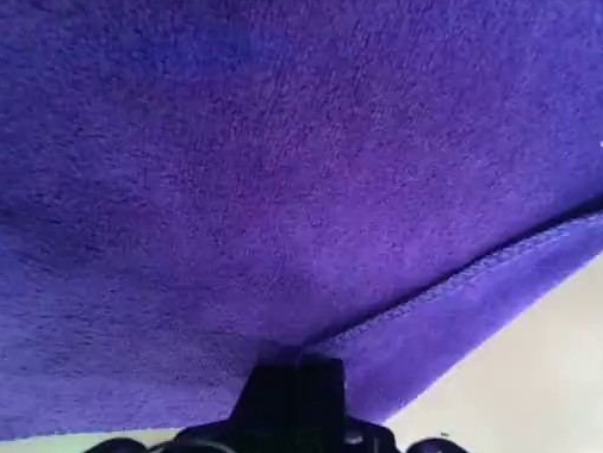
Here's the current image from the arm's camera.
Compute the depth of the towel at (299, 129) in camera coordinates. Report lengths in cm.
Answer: Approx. 10.6 centimetres
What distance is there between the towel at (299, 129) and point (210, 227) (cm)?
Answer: Approx. 3.5 centimetres
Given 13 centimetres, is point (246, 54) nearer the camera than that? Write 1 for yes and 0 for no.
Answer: 1
